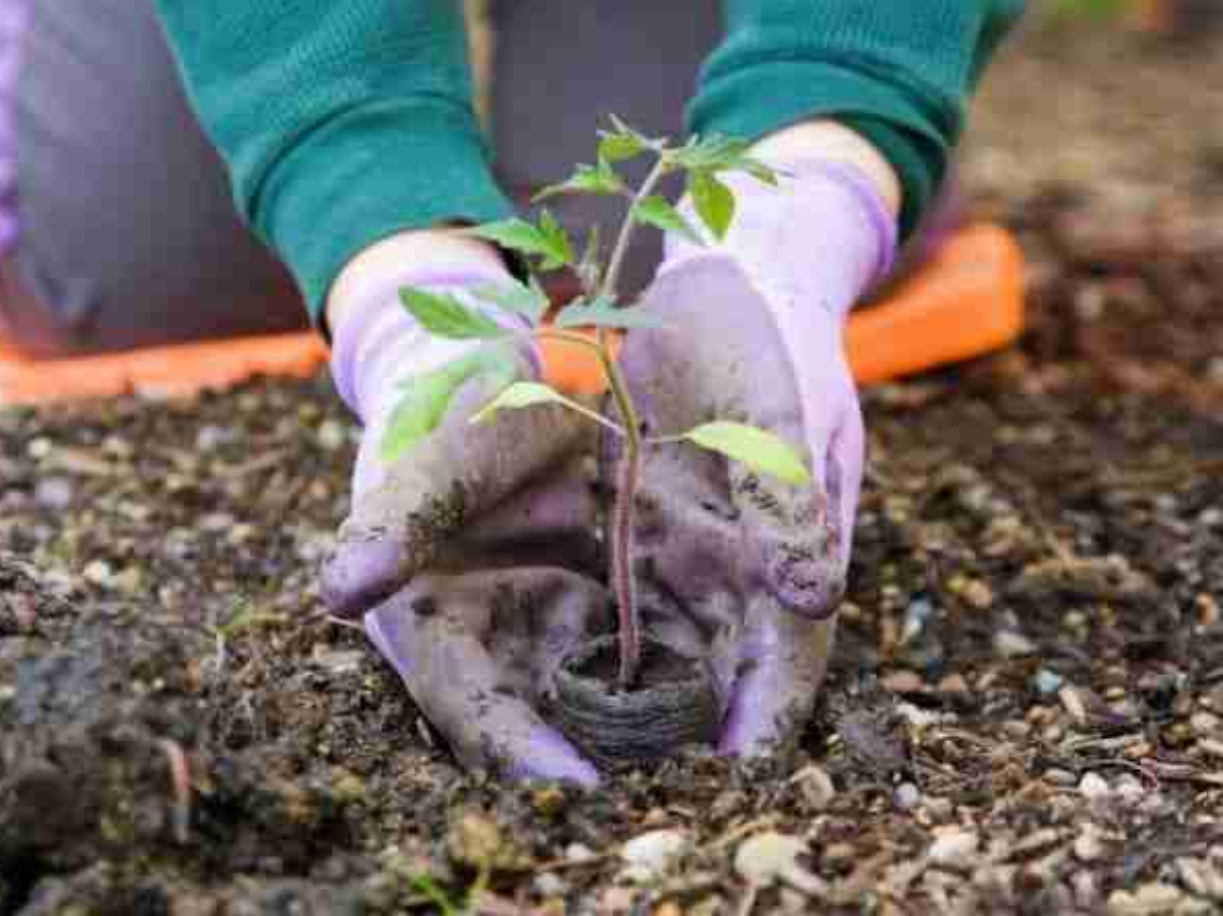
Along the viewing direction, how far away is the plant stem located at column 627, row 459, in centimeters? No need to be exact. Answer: 91 centimeters
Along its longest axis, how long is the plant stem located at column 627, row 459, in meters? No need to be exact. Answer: 0.17 meters
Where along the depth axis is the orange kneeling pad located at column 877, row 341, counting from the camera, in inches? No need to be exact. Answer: 57 inches
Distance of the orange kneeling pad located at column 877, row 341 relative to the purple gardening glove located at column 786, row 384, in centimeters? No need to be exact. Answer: 48 centimeters
